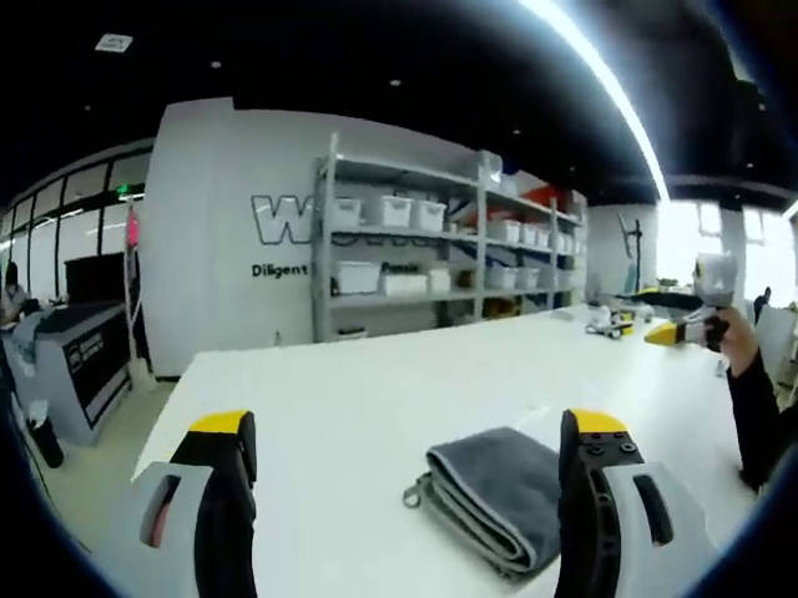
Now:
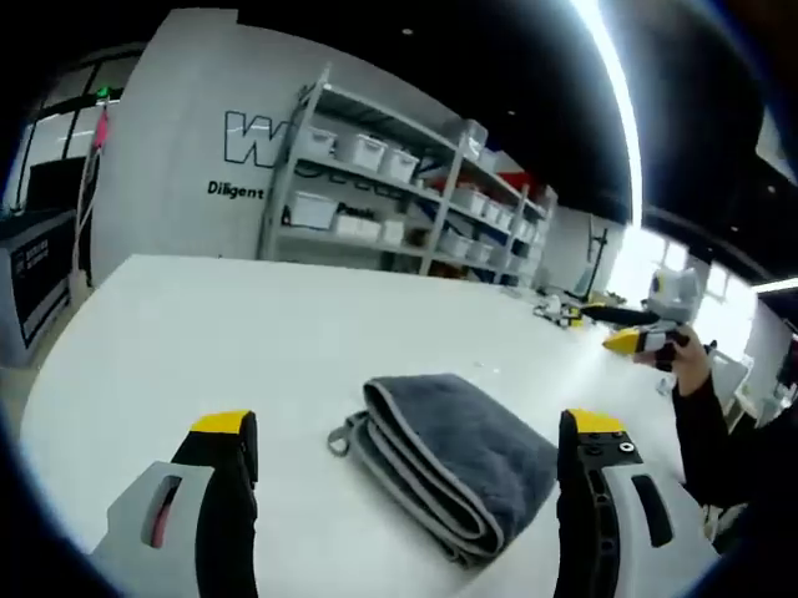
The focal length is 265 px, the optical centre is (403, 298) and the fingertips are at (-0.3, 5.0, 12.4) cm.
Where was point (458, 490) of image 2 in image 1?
[499, 524]
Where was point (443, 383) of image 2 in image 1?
[492, 438]
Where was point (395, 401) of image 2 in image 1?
[450, 462]
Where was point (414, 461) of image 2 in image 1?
[468, 506]
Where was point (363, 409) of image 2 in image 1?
[427, 470]
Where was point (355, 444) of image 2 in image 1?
[425, 497]
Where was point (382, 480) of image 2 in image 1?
[446, 523]
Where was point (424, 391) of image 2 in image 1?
[475, 449]
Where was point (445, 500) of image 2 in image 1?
[492, 532]
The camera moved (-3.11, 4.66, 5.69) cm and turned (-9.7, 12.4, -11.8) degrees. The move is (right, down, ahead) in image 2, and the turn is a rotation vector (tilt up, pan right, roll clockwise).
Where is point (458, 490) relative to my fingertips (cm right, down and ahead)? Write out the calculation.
In image 1: (499, 524)
Lens distortion: too large to triangulate
Depth ≈ 14.6 cm
Right of the camera ≈ 3.8 cm
Down from the camera ≈ 13.5 cm
From the fingertips = (right, down, depth) - fingertips = (3.8, 13.5, 14.6) - (-0.3, 5.0, 12.4) = (4.1, 8.5, 2.2) cm
If I closed now, would that point be between the fingertips? no
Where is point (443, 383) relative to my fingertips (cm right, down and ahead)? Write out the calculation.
In image 1: (492, 438)
Lens distortion: too large to triangulate
Depth ≈ 28.5 cm
Right of the camera ≈ 4.5 cm
Down from the camera ≈ 9.6 cm
From the fingertips = (right, down, depth) - fingertips = (4.5, 9.6, 28.5) - (-0.3, 5.0, 12.4) = (4.8, 4.6, 16.1) cm
If I closed now, would that point be between the fingertips? no
